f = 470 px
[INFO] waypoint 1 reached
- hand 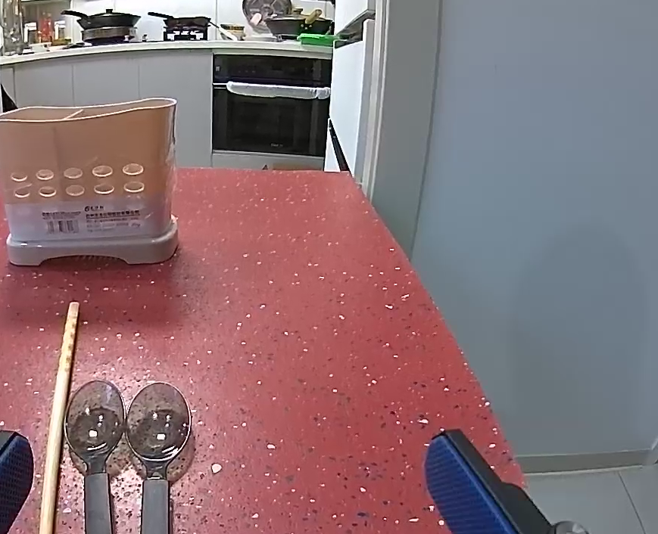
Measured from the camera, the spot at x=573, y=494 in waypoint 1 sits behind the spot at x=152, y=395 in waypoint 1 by 70.1 cm.
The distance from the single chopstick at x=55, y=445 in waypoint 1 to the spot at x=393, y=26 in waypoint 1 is 55.9 cm.
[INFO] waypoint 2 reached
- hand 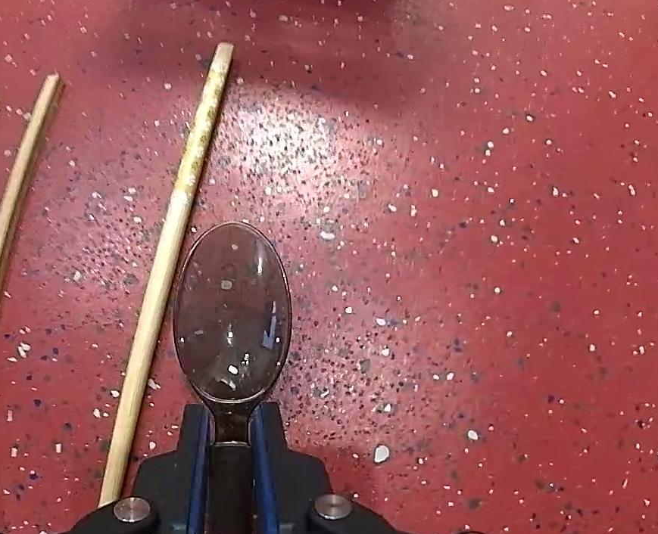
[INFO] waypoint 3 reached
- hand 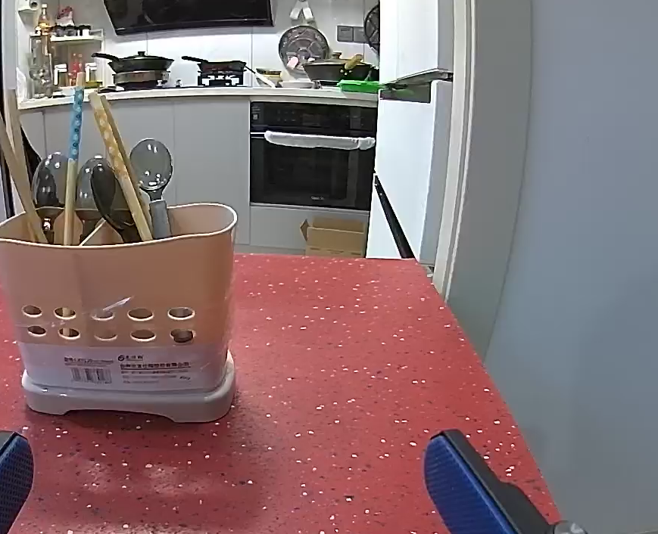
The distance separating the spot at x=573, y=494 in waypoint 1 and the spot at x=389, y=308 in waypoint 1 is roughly 94.3 cm.
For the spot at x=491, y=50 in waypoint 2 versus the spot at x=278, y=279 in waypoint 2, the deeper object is the spot at x=491, y=50 in waypoint 2.
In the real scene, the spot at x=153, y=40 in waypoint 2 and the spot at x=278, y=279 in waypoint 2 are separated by 14.8 cm, point to point.
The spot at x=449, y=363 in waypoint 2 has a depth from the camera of 14.2 cm.
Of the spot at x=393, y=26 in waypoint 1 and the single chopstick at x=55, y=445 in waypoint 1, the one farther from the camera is the spot at x=393, y=26 in waypoint 1.
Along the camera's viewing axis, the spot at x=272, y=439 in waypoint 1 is 21.7 cm out.
